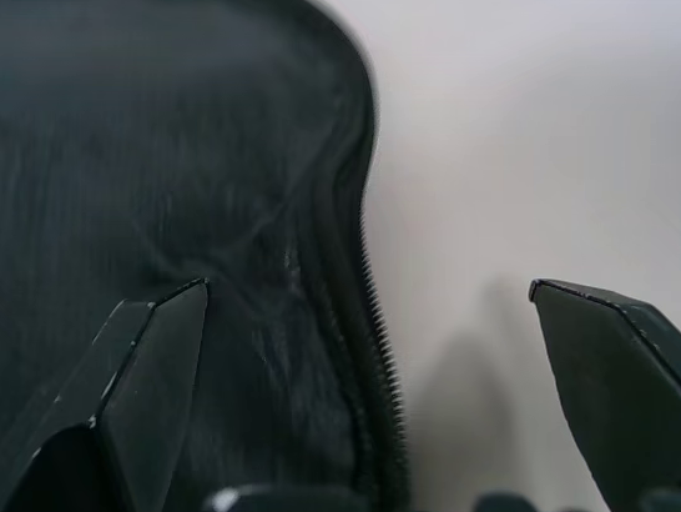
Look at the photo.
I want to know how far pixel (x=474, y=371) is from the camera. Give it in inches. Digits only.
4.6
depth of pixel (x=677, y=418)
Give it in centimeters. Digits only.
6.3
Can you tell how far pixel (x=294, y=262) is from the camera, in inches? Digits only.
4.7
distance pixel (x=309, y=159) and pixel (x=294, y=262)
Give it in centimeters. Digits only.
3.9
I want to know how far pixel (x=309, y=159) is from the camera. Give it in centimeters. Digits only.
14.4
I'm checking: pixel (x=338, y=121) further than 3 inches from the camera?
yep
